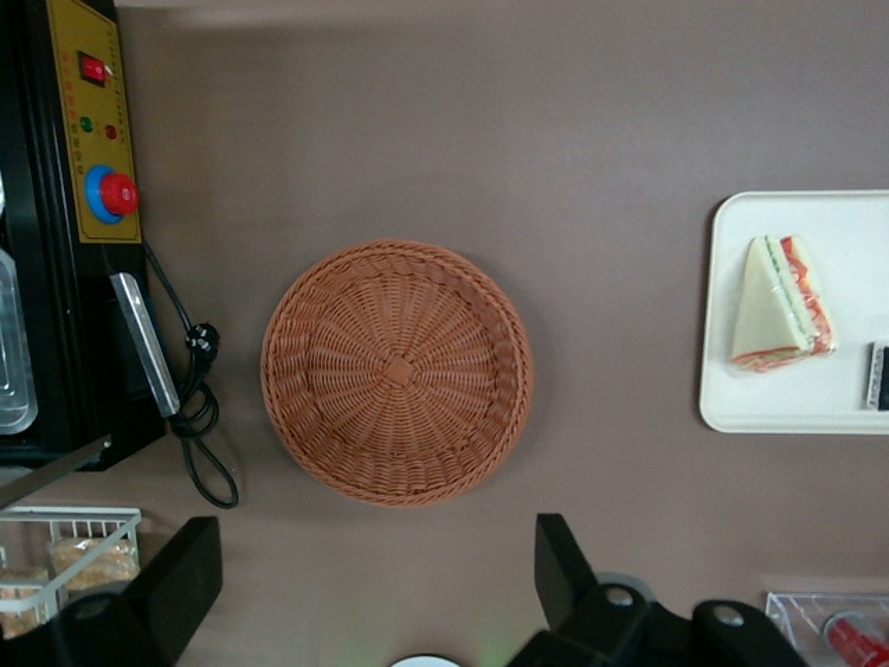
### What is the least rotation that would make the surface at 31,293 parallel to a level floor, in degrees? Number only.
1

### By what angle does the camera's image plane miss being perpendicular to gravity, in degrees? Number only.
10

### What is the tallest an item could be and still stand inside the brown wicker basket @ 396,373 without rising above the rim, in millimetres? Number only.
48

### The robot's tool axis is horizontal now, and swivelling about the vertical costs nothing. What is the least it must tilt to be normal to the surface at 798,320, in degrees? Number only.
52

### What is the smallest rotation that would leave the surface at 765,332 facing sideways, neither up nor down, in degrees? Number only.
19

